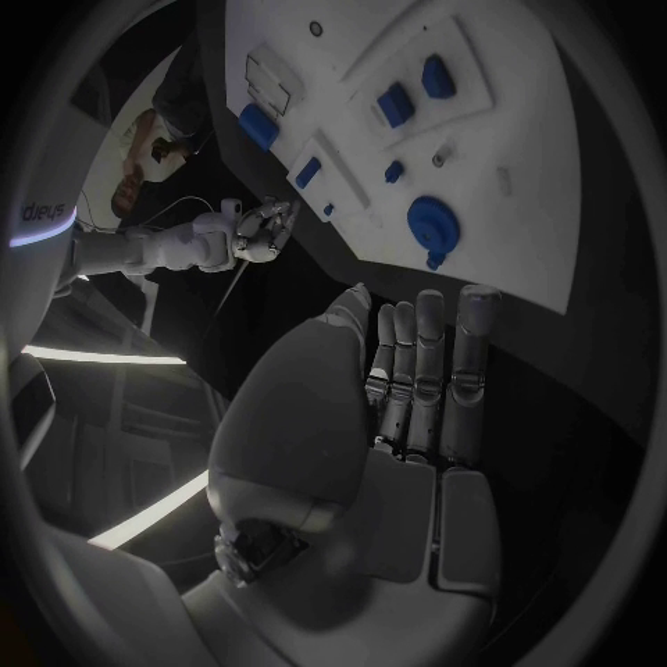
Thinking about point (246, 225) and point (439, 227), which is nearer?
point (439, 227)

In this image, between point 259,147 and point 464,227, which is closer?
point 464,227

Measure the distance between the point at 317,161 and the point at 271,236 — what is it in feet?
0.485

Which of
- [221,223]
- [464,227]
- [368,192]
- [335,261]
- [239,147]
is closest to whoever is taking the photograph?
[464,227]

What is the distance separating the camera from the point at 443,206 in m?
0.154

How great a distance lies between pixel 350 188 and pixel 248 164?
380mm

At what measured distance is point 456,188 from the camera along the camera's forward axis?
5.17 inches

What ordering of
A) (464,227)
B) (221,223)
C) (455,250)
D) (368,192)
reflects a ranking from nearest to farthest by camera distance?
(464,227) → (455,250) → (368,192) → (221,223)

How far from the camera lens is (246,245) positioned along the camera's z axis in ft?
1.031

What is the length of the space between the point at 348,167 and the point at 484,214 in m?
0.163

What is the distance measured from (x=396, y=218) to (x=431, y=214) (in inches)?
2.88

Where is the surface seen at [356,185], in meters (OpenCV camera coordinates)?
(0.025, -0.157, 0.218)

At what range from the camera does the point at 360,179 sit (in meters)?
0.214

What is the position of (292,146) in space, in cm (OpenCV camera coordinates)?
(-7.0, -23.5, 23.5)

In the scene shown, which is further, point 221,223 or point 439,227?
point 221,223

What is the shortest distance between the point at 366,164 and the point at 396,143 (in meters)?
0.055

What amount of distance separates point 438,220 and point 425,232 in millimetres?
21

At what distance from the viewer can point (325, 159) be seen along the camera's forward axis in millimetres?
201

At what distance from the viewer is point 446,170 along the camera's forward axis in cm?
12.5

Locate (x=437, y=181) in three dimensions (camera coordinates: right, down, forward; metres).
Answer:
(0.094, -0.116, 0.142)

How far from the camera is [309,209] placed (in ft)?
1.345

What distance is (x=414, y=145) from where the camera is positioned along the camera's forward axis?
0.127m

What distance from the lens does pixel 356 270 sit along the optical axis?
0.523m
